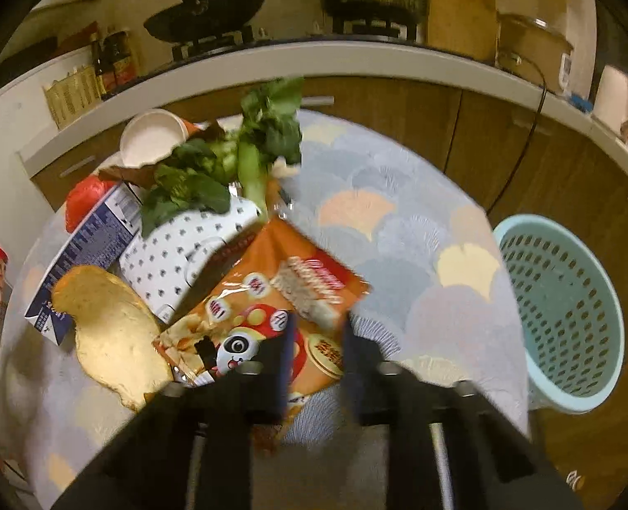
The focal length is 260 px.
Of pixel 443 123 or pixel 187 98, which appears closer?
pixel 187 98

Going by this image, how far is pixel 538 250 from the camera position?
27.6 centimetres

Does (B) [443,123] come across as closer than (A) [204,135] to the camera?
No

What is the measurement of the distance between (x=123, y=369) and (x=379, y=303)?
15.7cm

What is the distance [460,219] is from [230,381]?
18.9 cm

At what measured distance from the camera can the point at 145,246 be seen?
0.131 metres

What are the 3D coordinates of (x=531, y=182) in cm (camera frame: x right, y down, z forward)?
(54.5, -18.6, 44.8)

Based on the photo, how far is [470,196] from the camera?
1.624 feet

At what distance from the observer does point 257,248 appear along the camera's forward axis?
123mm

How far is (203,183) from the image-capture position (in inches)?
4.85

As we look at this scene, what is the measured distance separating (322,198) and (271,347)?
5.13 inches

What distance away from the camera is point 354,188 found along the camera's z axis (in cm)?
20.0

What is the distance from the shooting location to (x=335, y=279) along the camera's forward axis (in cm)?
11.7

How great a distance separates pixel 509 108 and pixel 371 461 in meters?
0.559

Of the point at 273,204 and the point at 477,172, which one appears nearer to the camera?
the point at 273,204

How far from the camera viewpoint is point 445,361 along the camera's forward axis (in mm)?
113

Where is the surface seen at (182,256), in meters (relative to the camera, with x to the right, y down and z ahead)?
(-0.066, 0.001, 0.117)
